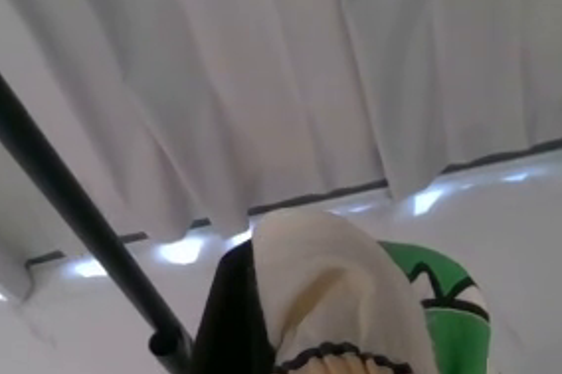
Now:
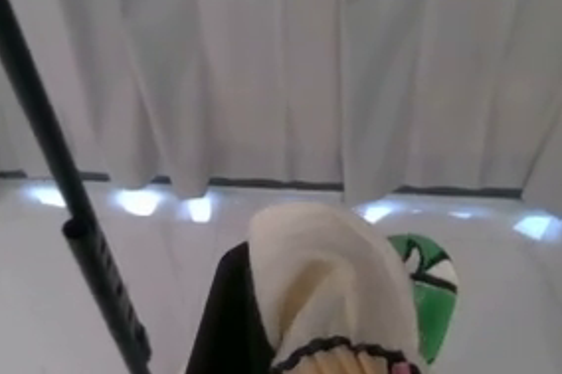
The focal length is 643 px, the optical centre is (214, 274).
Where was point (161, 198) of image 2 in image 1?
[204, 242]
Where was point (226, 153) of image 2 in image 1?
[259, 180]
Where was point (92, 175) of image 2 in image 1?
[129, 237]
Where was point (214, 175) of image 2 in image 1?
[252, 205]
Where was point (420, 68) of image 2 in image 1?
[439, 43]
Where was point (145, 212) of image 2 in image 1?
[190, 259]
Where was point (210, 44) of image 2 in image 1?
[216, 78]
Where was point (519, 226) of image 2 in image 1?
out of view
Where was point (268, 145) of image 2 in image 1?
[298, 161]
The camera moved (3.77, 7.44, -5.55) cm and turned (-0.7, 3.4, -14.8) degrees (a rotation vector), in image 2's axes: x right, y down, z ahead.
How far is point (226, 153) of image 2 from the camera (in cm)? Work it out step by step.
Same point in image 1: (259, 180)
Lens distortion: small
Without the rotation = (259, 180) rotated by (0.7, -3.4, 14.8) degrees = (245, 182)
Shift in y = 182 - 153 = 29 px
Pixels from centre = 182 - 274 = -92 px
Depth = (focal length * move down - pixels from centre * move ahead) / shift = (643 * 7.44 - (-92) * (-5.55)) / 29 = (4783.92 - 510.6) / 29 = 4273.32 / 29 = 147.4 cm
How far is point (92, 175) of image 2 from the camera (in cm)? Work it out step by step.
Same point in image 1: (129, 237)
Lens distortion: small
Without the rotation = (129, 237) rotated by (0.7, -3.4, 14.8) degrees = (104, 203)
Shift in y = 203 - 175 = 28 px
Pixels from centre = 203 - 274 = -71 px
Depth = (focal length * move down - pixels from centre * move ahead) / shift = (643 * 7.44 - (-71) * (-5.55)) / 28 = (4783.92 - 394.05) / 28 = 4389.87 / 28 = 156.8 cm
